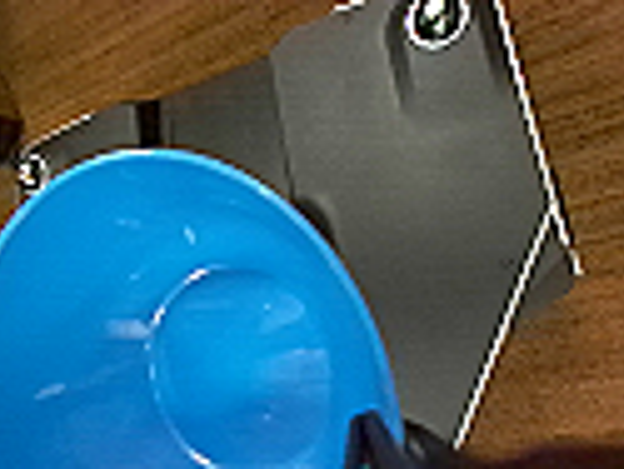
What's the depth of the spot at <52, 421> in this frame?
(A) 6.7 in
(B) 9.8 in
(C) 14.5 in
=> (A)
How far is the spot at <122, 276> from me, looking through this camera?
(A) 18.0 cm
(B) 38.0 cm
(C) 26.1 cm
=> (A)
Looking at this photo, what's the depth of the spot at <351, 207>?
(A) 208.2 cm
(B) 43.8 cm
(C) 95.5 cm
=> (B)
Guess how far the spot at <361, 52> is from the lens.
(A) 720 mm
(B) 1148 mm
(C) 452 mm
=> (C)
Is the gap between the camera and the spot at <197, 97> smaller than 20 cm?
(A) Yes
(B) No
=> (B)
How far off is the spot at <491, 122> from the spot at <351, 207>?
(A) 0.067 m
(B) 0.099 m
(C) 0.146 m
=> (C)
